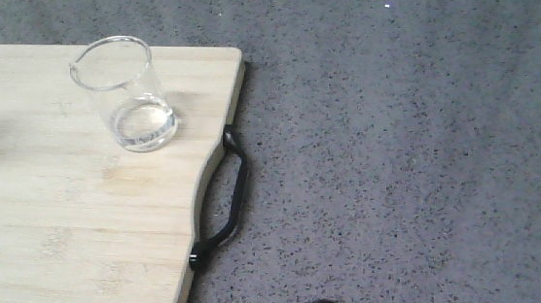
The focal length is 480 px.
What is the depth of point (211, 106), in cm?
34.9
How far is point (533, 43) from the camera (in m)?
0.393
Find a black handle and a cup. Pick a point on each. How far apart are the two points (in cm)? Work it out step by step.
Black handle: pixel (203, 249), depth ≈ 28.7 cm
Cup: pixel (151, 127), depth ≈ 32.3 cm
Difference across the image ≈ 9.0 cm
Depth difference = 32.3 - 28.7 = 3.6 cm
Total distance = √(difference across the image² + depth difference²) = √(9.0² + 3.6²) = 9.7 cm
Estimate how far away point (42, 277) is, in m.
0.277
